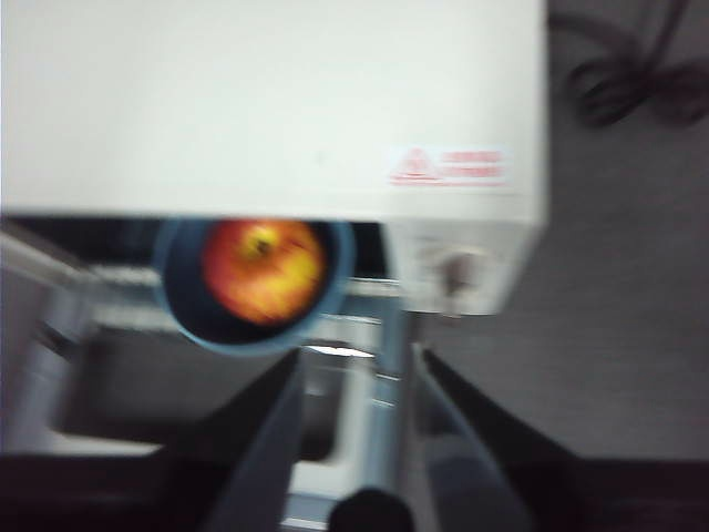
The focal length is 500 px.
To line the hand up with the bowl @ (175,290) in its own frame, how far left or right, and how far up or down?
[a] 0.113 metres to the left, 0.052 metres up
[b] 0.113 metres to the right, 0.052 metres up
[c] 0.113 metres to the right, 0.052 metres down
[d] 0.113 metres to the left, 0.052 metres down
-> d
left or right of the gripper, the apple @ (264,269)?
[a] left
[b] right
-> a
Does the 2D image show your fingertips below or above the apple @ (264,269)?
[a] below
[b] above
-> a
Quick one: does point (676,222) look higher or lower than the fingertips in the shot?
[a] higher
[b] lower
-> a
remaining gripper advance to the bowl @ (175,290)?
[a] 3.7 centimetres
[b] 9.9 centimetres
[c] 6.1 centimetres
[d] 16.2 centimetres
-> d
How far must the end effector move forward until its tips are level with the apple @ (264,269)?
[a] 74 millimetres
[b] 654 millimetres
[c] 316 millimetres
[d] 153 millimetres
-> d
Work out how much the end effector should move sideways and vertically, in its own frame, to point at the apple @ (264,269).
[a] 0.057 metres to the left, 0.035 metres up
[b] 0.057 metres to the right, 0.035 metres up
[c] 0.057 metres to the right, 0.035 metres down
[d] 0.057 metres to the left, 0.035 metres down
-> d
